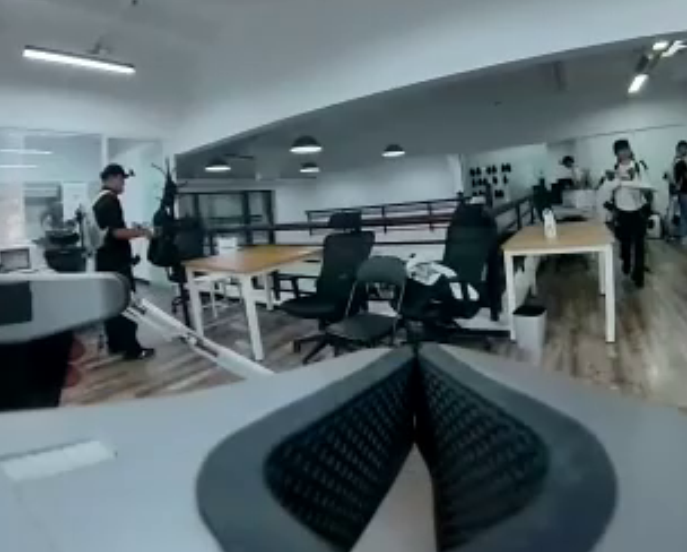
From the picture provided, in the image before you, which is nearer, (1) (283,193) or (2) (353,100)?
(2) (353,100)

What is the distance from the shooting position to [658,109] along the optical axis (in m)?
3.21

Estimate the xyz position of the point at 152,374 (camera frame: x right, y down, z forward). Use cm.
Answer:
(-156.1, 85.0, 281.6)

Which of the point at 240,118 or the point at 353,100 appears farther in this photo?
the point at 240,118

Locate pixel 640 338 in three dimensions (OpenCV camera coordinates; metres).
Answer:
(2.036, 0.577, 1.929)

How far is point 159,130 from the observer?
4830 millimetres

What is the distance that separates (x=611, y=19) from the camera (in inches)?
57.68

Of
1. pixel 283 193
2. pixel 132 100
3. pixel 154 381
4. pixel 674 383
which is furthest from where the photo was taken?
pixel 283 193

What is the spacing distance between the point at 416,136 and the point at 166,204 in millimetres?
3321

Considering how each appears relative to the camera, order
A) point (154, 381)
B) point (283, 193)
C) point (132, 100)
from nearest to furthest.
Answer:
point (154, 381), point (132, 100), point (283, 193)

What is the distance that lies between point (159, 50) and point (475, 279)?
5.51m

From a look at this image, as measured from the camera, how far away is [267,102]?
3566mm

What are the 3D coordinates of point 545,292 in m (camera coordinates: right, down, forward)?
(2.102, 0.272, 3.286)

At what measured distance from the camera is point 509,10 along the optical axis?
1.87 meters

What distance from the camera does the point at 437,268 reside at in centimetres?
247.3

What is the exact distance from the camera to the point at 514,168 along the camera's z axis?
4392mm

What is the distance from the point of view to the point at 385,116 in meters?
4.62

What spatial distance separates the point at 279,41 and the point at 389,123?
2018 mm

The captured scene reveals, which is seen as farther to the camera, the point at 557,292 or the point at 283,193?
the point at 283,193

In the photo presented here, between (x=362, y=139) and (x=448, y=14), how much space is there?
2783 millimetres

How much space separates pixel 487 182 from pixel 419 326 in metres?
2.83

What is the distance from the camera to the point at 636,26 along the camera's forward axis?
1380 millimetres

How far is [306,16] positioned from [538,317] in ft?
11.89
